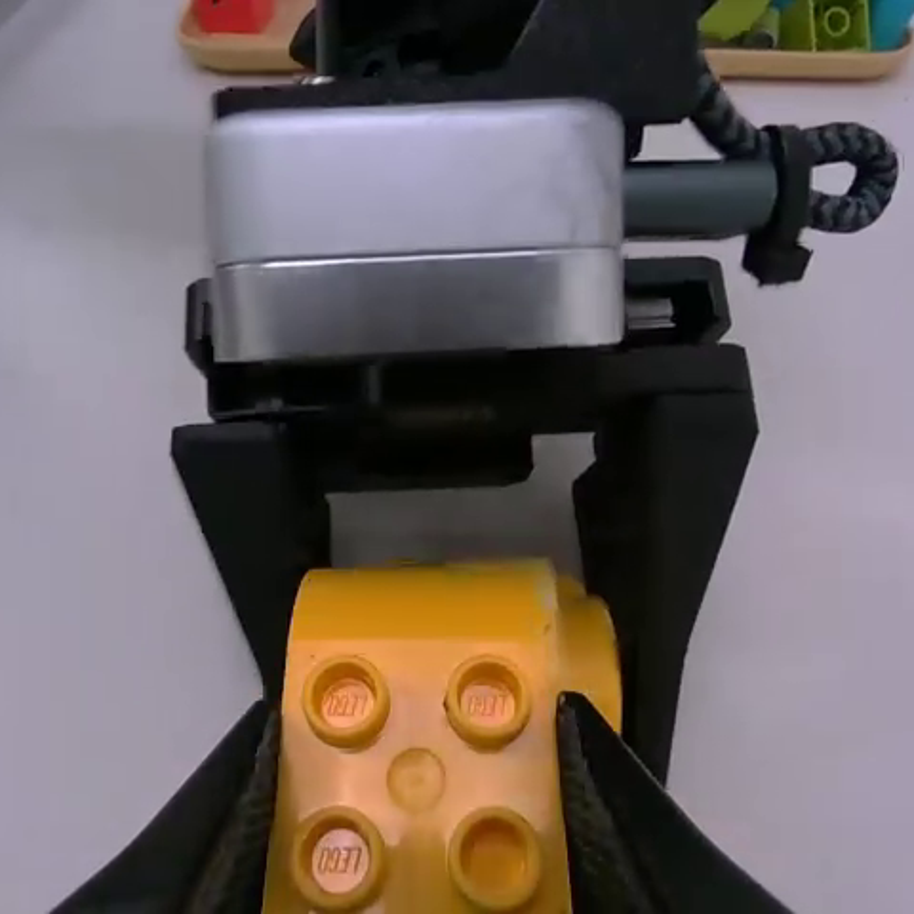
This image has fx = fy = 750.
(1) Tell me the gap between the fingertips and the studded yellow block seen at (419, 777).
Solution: 0.9 cm.
